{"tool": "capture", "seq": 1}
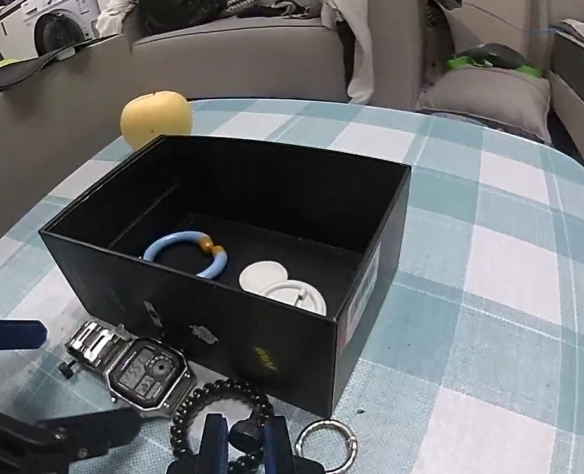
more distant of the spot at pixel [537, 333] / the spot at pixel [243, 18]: spot at pixel [243, 18]
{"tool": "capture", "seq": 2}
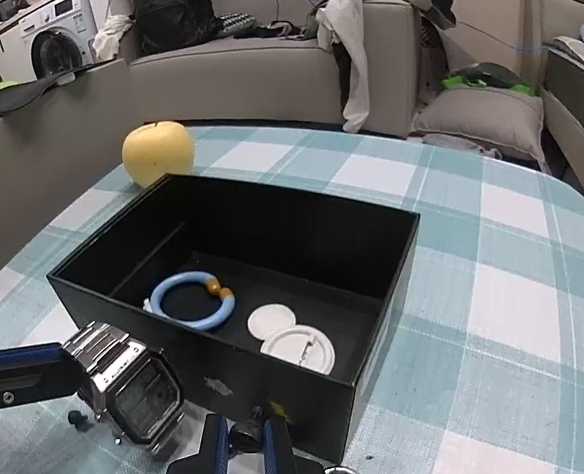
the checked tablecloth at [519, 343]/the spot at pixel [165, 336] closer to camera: spot at pixel [165, 336]
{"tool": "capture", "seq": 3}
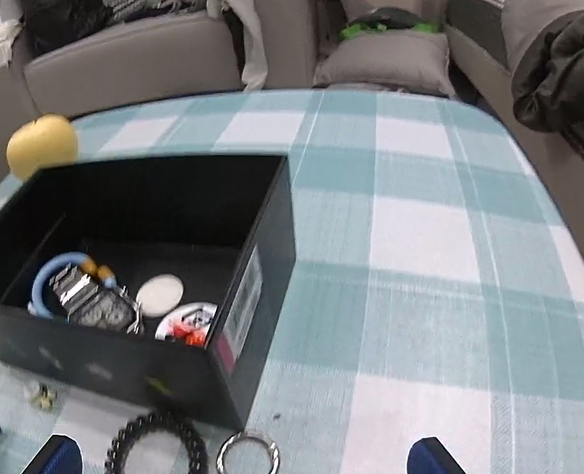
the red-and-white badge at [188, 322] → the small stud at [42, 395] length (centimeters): 9.4
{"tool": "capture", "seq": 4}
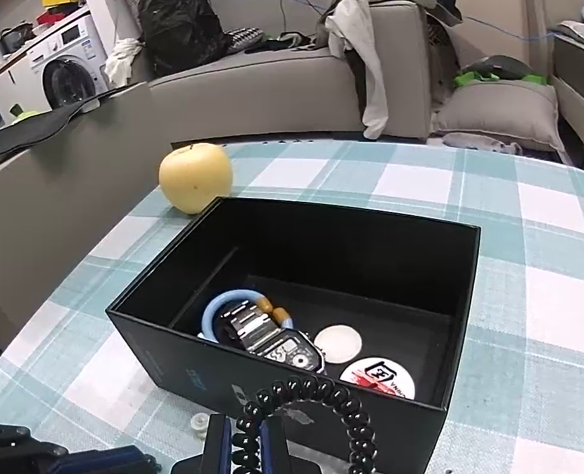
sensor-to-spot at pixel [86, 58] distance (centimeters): 173.3
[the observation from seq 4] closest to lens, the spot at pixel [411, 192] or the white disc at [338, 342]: white disc at [338, 342]
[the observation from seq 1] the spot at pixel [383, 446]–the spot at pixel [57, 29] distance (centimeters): 237.7
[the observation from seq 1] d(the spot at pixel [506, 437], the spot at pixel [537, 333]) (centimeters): 7.5
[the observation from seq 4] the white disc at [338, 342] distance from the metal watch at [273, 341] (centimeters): 4.2
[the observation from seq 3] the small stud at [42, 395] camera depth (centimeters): 16.8
